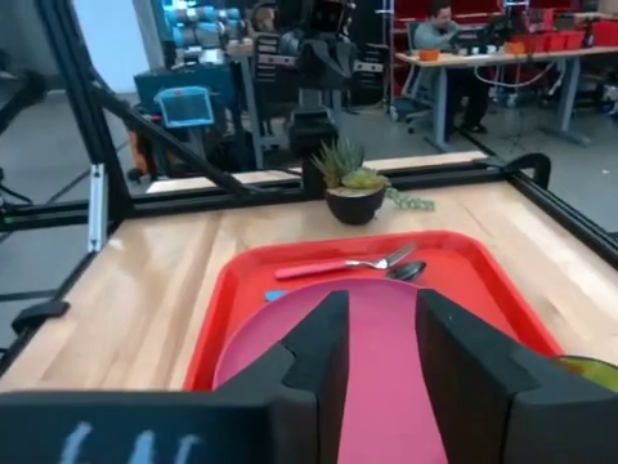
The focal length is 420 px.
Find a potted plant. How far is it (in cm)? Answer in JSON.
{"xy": [357, 186], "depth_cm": 64.2}
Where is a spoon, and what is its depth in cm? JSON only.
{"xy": [406, 271], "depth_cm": 51.0}
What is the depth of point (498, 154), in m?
3.44
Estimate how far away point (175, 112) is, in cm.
253.2
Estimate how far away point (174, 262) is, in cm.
60.6
